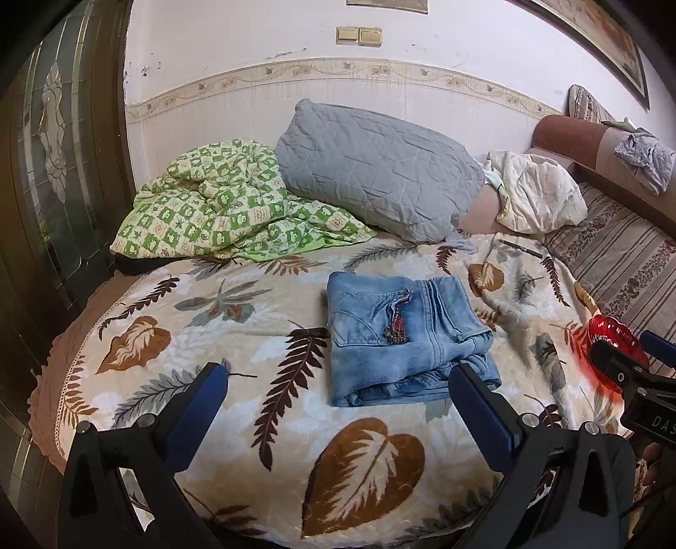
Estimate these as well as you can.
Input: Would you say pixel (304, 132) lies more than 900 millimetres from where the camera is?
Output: nope
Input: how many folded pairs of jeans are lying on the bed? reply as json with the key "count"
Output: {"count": 1}
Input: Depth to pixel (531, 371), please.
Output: The camera is 297 millimetres from pixel (531, 371).
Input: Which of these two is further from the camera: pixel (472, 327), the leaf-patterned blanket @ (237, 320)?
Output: That's the leaf-patterned blanket @ (237, 320).
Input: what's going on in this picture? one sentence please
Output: two dark robot grippers are in front of a bed or couch with a leaf-print cover, with folded clothing, a pillow and bunched-up bedding on it.
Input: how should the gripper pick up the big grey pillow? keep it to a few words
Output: pinch a corner or edge firmly
